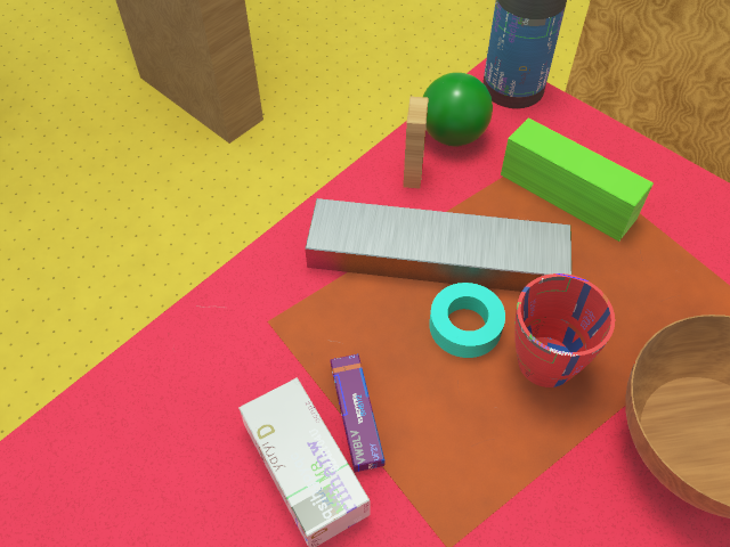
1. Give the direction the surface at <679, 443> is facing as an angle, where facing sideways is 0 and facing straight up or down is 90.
90 degrees
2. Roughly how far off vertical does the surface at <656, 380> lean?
39 degrees
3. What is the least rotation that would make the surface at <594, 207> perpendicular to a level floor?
0 degrees
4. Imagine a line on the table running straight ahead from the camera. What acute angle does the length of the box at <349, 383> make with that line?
12 degrees
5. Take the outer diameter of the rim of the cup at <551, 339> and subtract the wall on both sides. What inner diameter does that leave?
6.2 cm
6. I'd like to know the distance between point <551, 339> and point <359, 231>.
17.6 cm
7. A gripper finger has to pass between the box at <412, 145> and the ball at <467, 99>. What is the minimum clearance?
1.4 cm
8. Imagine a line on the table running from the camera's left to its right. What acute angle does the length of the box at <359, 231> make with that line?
8 degrees
